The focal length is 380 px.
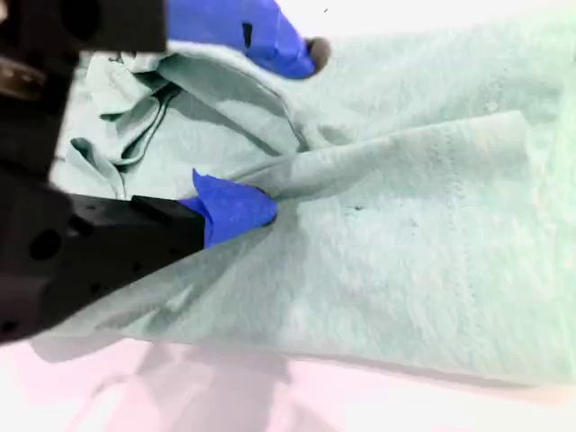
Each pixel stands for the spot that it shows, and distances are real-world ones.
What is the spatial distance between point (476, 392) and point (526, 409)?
0.040 ft

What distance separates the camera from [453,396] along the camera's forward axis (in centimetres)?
11.3

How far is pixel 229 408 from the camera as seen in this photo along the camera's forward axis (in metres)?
0.145

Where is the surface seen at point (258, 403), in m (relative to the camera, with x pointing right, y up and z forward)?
(-0.018, -0.077, 0.141)

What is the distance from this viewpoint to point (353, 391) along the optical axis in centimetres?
12.6

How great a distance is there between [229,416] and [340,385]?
0.047 metres

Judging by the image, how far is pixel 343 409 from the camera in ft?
0.420

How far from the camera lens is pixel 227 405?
0.146m

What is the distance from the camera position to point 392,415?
0.121 meters

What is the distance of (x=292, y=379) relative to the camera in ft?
0.445

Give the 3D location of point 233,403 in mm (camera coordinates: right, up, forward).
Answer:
(-27, -79, 145)

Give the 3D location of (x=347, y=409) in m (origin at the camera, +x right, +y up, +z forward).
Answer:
(0.013, -0.071, 0.127)

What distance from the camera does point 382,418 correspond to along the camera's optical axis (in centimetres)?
12.2

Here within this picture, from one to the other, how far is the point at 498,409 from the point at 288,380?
0.214ft

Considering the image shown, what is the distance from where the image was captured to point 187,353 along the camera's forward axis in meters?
0.158

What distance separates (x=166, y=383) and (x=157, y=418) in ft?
0.045
